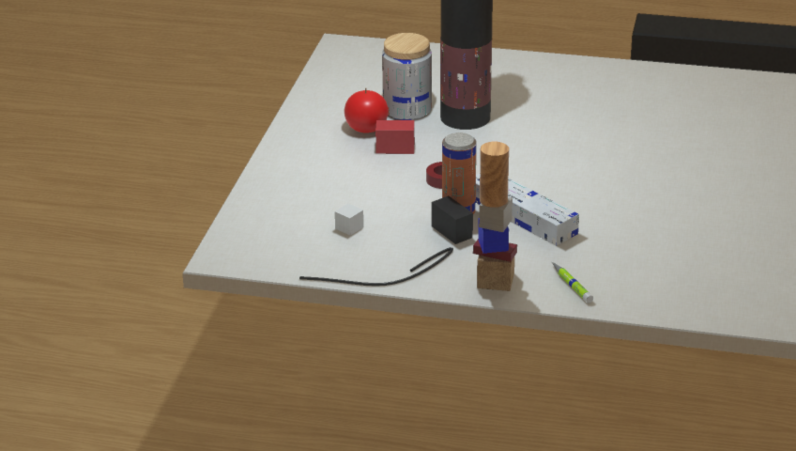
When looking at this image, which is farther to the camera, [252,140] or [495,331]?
[252,140]

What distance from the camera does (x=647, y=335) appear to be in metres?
2.471

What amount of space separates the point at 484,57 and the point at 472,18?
0.083 meters

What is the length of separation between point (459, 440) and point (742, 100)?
2.664ft

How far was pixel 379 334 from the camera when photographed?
348.6 cm

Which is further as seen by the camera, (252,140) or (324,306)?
(252,140)

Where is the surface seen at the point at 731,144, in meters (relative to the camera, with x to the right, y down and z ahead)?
(0.567, -0.138, 2.910)

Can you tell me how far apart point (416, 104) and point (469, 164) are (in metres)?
0.346

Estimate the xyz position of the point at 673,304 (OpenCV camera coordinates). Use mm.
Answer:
(403, 116, 2506)

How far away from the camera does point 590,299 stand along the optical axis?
2509 mm

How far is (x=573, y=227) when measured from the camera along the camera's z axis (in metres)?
2.656

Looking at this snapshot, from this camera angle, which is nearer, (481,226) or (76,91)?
(481,226)

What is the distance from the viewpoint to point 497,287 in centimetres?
254.1

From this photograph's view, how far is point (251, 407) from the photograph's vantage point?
3286mm

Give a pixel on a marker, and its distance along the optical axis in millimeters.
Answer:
(574, 284), 2535 millimeters

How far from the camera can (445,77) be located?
2.932 metres

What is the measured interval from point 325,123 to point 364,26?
5.799 ft

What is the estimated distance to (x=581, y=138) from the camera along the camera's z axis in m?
2.933

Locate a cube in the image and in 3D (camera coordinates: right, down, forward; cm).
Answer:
[495, 273], at (14.4, 7.1, 252.9)
